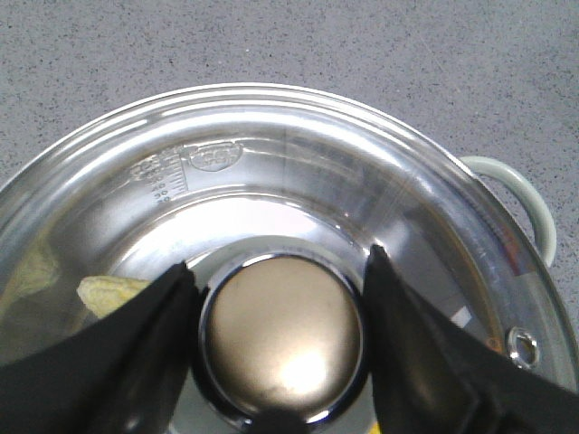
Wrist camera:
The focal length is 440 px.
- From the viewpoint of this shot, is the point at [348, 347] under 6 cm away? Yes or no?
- no
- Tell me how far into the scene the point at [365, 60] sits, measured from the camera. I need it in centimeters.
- Roughly 40.5 cm from the viewpoint.
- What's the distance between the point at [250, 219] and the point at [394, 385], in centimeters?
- They're about 17.7 cm apart.
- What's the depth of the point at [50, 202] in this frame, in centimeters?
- It's about 18.7 cm away.
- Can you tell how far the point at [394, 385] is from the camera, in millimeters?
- 95 mm.
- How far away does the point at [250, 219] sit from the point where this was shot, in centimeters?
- About 26.4 cm.
